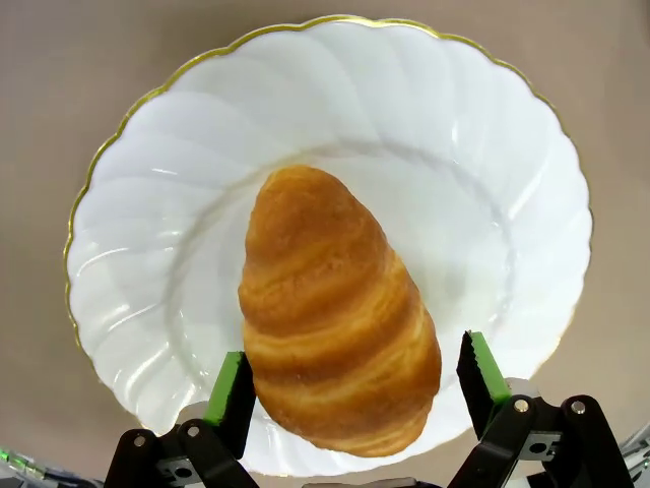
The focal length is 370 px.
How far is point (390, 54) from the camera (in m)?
0.091
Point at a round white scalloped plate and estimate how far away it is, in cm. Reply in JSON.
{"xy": [457, 153], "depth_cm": 11.2}
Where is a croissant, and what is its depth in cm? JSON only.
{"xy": [335, 316], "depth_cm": 10.3}
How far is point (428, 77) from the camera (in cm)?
9.6
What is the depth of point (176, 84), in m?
0.086
